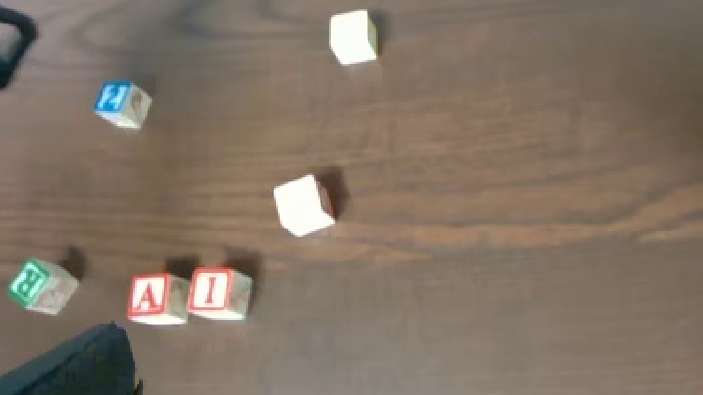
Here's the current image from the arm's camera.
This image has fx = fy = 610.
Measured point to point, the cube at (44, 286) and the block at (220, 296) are 15.1 centimetres apart.
